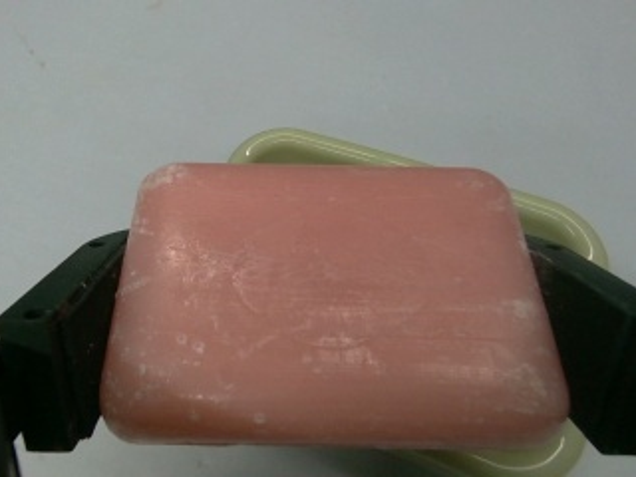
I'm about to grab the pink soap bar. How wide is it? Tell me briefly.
Something like 4.9 centimetres.
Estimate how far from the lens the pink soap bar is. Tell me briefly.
Maybe 6.8 centimetres.
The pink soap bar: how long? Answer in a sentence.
I'd guess 7.0 centimetres.
